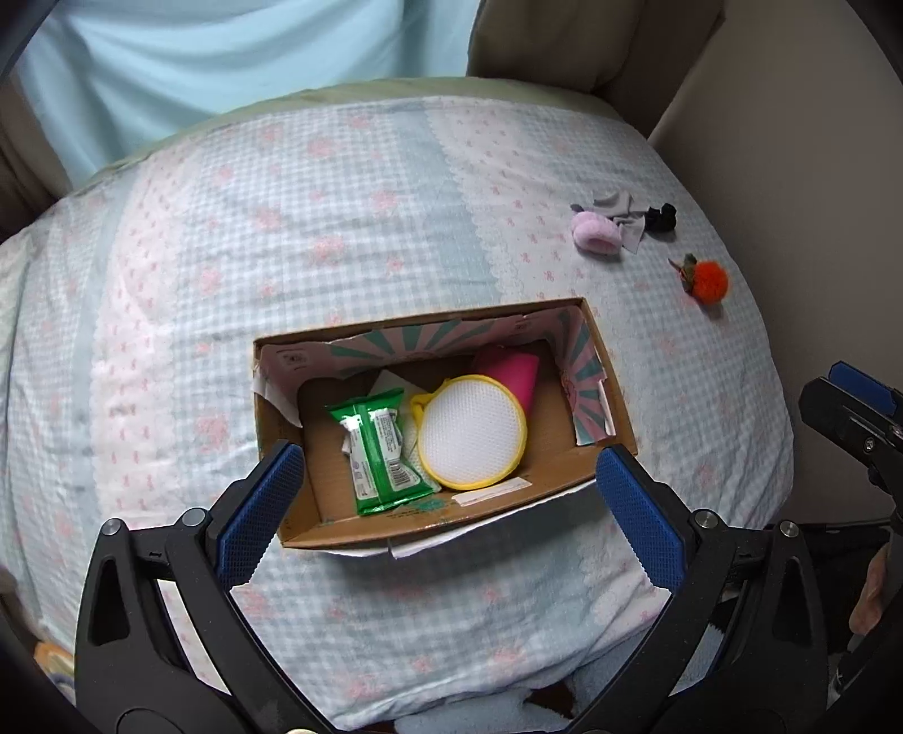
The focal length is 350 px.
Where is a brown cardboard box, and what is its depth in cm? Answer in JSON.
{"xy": [321, 518], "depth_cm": 29.6}
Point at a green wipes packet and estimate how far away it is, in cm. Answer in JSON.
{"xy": [387, 483], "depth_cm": 29.3}
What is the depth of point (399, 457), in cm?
30.4
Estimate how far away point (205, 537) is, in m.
0.06
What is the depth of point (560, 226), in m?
0.48
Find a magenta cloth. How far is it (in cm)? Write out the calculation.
Pixel: (515, 368)
Endpoints: (472, 368), (534, 385)
Apparent size = sqrt((534 - 472)^2 + (385 - 368)^2) = 64 px
Physical size ≈ 6.5 cm
Distance = focal length * physical size / apparent size = 350 * 6.5 / 64 = 35.5 cm
